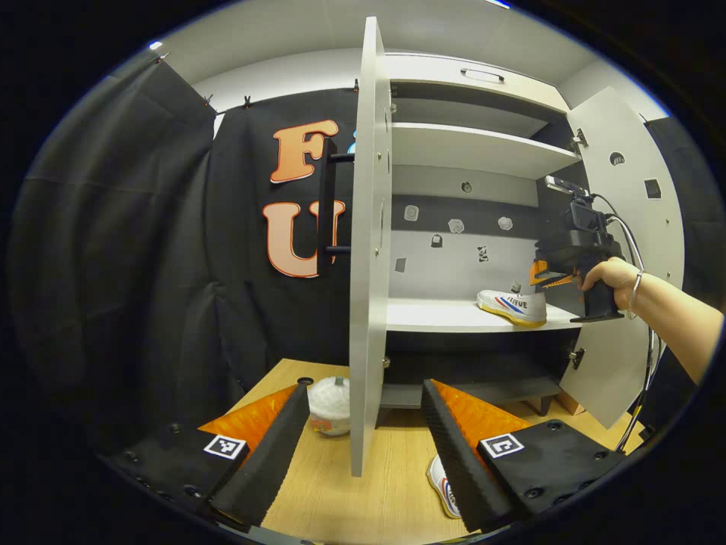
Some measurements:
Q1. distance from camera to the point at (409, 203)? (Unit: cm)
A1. 71.6

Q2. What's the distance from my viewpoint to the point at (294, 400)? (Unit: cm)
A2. 12.4

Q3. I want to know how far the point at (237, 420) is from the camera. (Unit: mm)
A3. 89

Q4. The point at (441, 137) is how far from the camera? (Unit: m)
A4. 0.446

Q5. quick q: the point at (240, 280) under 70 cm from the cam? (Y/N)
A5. N.

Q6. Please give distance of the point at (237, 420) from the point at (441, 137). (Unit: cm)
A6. 60.9

